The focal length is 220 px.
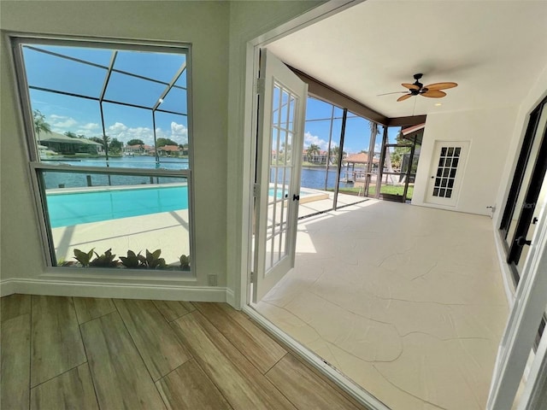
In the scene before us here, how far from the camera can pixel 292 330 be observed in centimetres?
168

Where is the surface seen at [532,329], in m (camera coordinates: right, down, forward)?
(0.98, 0.47, 0.83)

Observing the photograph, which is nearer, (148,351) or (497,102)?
(148,351)

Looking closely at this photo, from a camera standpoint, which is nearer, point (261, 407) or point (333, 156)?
point (261, 407)

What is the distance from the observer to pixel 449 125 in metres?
6.01

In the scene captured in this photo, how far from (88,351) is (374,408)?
5.73 feet

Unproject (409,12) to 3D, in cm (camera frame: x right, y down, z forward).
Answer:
(133, -189, 215)

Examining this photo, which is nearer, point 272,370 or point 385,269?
point 272,370

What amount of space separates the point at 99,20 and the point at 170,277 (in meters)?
2.00

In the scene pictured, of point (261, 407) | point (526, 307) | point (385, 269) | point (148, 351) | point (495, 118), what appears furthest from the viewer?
point (495, 118)

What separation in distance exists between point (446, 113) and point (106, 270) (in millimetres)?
8080

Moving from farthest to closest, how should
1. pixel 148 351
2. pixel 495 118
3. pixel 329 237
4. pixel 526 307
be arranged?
1. pixel 495 118
2. pixel 329 237
3. pixel 148 351
4. pixel 526 307

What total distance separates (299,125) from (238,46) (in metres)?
0.92

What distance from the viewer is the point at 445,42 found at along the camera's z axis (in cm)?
263

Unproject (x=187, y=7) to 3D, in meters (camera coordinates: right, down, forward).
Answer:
(-0.60, -1.38, 1.54)

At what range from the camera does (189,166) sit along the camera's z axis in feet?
5.82

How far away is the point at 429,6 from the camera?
2059mm

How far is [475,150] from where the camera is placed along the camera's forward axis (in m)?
5.66

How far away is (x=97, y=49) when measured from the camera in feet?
5.48

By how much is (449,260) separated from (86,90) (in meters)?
4.46

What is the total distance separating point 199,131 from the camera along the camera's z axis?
169cm

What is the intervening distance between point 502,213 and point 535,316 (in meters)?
5.01

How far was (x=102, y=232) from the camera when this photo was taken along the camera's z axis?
6.79ft
